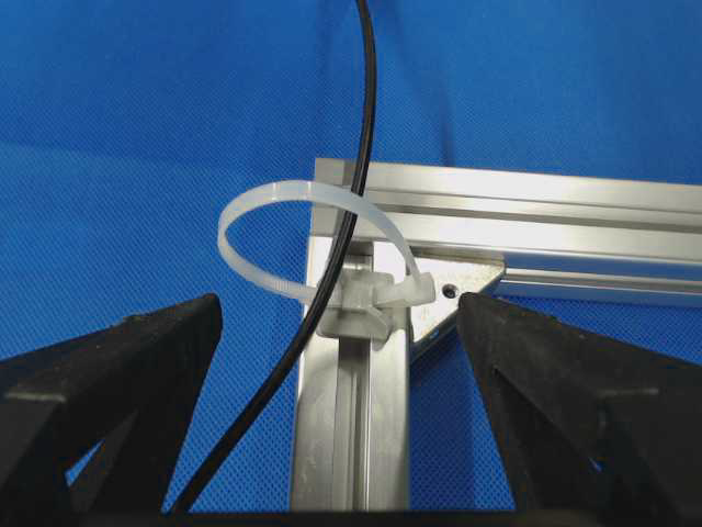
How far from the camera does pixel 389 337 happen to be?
19.0cm

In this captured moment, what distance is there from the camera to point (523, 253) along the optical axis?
205 mm

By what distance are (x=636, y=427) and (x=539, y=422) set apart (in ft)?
0.156

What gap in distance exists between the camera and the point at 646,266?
0.209 meters

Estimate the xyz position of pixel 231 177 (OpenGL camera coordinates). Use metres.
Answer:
(-0.040, 0.034, -0.249)

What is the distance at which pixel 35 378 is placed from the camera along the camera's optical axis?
3.52 inches

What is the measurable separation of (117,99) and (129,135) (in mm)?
18

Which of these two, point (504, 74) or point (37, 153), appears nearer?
point (37, 153)

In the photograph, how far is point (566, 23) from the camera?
0.298 m

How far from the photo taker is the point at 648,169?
0.261 meters

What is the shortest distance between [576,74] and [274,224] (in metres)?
0.138

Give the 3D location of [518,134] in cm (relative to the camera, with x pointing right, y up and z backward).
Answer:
(6.4, 5.2, -26.6)

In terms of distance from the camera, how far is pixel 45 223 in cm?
23.5

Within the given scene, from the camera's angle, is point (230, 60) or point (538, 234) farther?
point (230, 60)

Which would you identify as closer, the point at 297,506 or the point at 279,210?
the point at 297,506

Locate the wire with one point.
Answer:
(363, 160)

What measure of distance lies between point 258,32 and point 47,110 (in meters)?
0.086

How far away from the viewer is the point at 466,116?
0.882 ft
